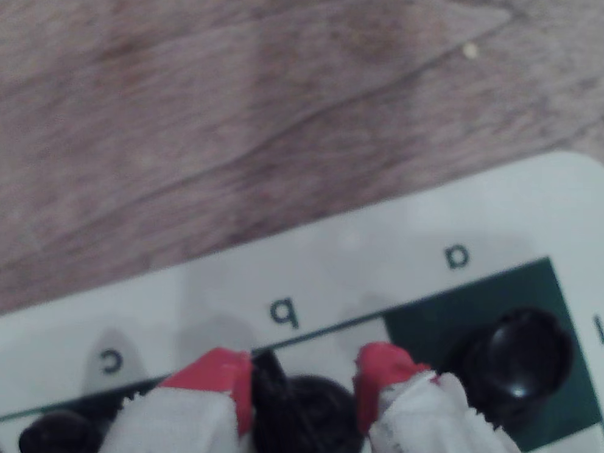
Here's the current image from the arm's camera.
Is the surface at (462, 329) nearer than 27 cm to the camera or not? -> yep
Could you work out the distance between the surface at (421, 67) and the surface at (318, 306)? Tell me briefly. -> 6.0 cm or so.
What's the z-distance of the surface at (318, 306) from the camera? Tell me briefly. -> Looks like 15.2 cm.
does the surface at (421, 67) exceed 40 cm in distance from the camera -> nope
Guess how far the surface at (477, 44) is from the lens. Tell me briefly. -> About 16.9 cm from the camera.
